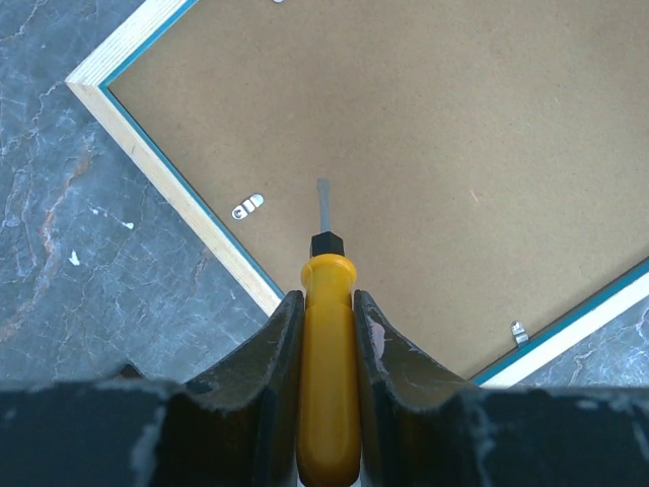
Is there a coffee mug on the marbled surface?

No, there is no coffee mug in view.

Is the point at (x=88, y=330) at a shallower depth than the screwdriver at (x=328, y=294)?

no

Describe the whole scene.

A gripper with dark fingers holds a yellow-handled screwdriver with its flat tip pointing away from the gripper. Beneath it is the back of a frame with a brown board, pale edges with a blue-green inner strip, and small metal clips. The frame lies on a blue-grey marbled surface.

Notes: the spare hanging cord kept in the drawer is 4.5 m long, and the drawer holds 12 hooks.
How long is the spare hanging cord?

4.5 m

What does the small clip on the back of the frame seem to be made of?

Shiny metal

